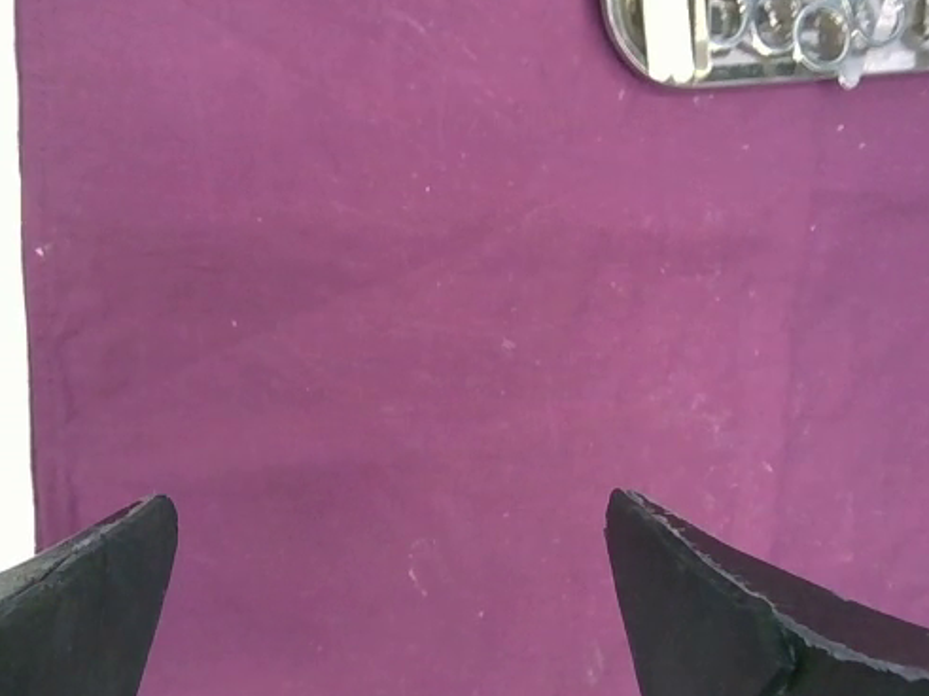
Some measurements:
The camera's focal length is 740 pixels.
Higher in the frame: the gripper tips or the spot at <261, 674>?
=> The gripper tips.
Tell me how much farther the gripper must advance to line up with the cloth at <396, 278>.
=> About 13 cm.
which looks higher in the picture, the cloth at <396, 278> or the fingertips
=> The cloth at <396, 278>.
